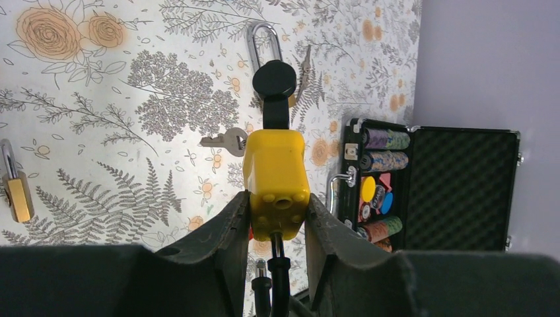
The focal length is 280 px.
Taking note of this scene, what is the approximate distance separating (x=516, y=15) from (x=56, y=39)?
806mm

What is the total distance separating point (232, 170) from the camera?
360mm

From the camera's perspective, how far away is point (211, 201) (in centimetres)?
34.3

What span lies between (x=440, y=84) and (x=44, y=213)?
80.2 centimetres

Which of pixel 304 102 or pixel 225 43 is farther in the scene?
pixel 304 102

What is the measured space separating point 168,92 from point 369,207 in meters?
0.434

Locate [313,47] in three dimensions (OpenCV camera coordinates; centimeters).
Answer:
(5.0, -17.8, 44.1)

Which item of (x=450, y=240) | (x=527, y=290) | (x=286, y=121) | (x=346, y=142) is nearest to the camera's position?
(x=527, y=290)

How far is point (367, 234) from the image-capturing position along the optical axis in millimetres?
540

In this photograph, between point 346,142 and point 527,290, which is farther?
point 346,142

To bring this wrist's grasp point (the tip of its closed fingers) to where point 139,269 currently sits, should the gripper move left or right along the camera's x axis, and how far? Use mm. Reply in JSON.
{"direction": "left", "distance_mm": 17}

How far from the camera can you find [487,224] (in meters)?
0.606

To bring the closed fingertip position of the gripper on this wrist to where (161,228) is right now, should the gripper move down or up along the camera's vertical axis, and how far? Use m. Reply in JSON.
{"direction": "down", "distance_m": 0.054}

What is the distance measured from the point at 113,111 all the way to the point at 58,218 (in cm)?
10.4

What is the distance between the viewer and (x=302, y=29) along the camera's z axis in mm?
422

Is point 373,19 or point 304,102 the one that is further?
point 373,19

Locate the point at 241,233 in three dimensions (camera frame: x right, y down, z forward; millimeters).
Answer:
(-14, 26, 101)

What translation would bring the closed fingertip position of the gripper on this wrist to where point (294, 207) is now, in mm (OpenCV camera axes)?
(8, 1, -27)

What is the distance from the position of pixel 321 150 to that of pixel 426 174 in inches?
12.29

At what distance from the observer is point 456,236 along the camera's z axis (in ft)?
2.062

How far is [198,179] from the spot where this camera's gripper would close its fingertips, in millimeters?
202

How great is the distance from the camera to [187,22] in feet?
0.988

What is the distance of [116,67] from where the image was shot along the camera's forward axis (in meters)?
0.259

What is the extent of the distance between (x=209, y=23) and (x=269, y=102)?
0.232 m

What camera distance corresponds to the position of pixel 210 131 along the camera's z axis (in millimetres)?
333

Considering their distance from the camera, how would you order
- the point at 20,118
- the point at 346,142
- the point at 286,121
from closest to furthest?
the point at 286,121 < the point at 20,118 < the point at 346,142

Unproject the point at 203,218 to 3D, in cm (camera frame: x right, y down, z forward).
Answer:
(-9.2, 6.7, 33.8)
